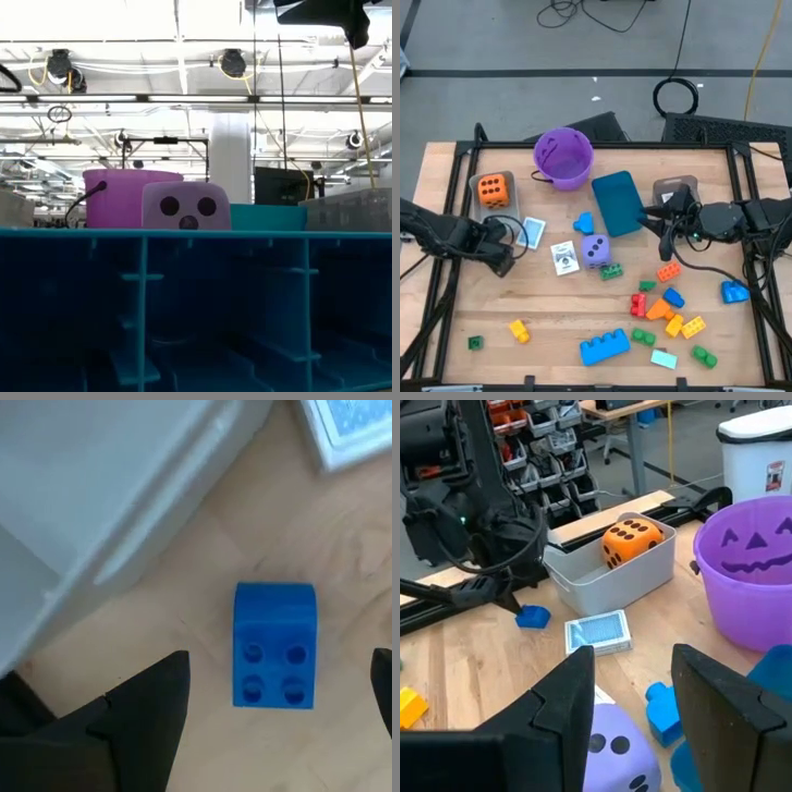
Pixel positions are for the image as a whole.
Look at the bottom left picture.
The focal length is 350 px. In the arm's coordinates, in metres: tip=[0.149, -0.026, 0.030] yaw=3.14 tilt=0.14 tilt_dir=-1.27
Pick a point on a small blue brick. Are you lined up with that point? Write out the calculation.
Small blue brick: pixel (273, 645)
Where the gripper would land: (275, 637)
Offset right in the picture ~ 0.000 m
Offset up in the picture ~ -0.003 m
Picture right, in the arm's axes = (cos(yaw), sin(yaw)) = (cos(3.14), sin(3.14)) = (-1.000, 0.002)
Picture up, in the arm's axes = (-sin(yaw), cos(yaw)) = (-0.002, -1.000)
Move = offset right * picture right + offset up * picture up = 0.000 * (-1.000, 0.002) + (-0.003) * (-0.002, -1.000) = (0.000, 0.003) m
New position = tip + move = (0.149, -0.026) + (0.000, 0.003) = (0.149, -0.023) m
Distance to move = sqrt(0.000**2 + 0.003**2) = 0.003 m
Lined up (within 0.02 m)? 0.003 < 0.02, so yes
